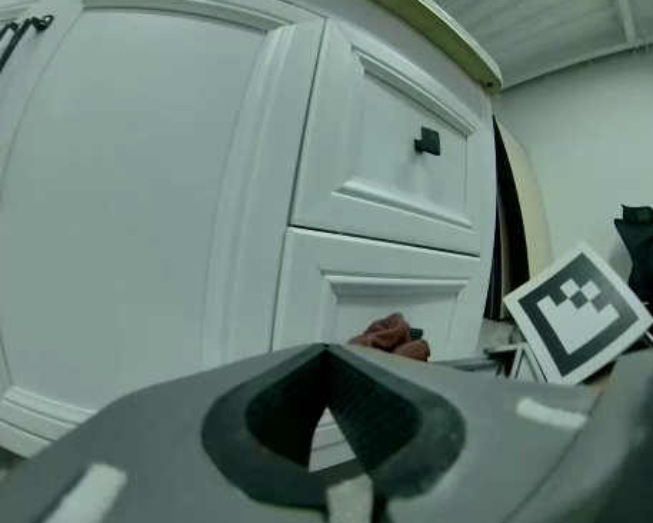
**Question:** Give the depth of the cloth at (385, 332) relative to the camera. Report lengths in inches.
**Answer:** around 7.2 in

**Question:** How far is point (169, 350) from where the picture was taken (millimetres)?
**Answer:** around 133 mm

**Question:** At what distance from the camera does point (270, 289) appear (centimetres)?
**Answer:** around 15.8 cm

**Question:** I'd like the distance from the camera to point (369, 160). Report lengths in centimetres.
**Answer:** around 19.0 cm

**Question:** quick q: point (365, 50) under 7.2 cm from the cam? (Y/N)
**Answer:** N

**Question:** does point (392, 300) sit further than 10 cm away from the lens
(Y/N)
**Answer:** Y

